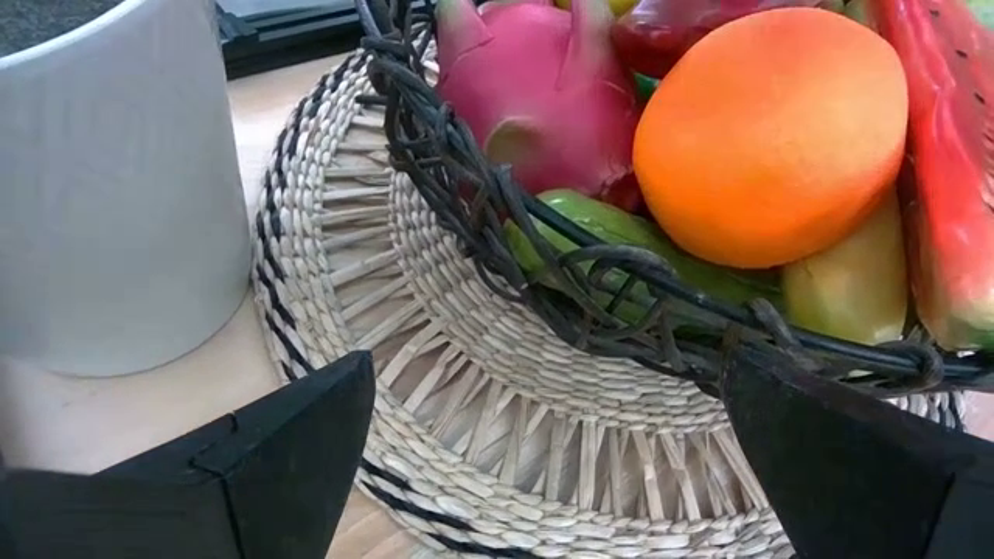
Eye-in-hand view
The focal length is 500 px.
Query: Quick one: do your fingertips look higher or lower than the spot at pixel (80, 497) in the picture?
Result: Higher.
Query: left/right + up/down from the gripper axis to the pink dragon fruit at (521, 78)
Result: Left: 0.4 cm / up: 6.3 cm.
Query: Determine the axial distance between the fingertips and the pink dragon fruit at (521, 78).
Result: 9.4 cm.
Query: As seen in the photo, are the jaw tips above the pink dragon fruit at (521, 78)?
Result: No.
